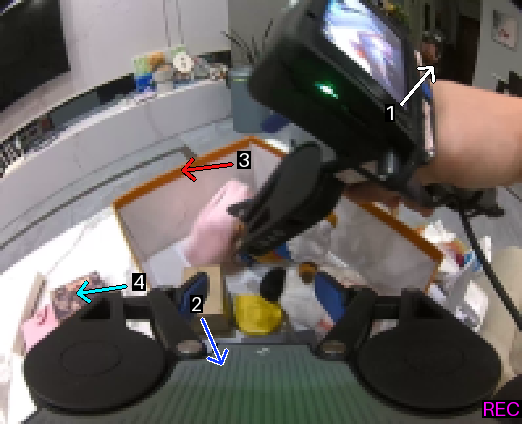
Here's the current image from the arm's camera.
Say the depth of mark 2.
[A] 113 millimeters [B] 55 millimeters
B
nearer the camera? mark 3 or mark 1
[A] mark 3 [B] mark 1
A
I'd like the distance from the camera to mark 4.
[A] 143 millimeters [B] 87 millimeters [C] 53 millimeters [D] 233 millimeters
D
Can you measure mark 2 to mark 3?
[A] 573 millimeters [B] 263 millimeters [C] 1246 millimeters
B
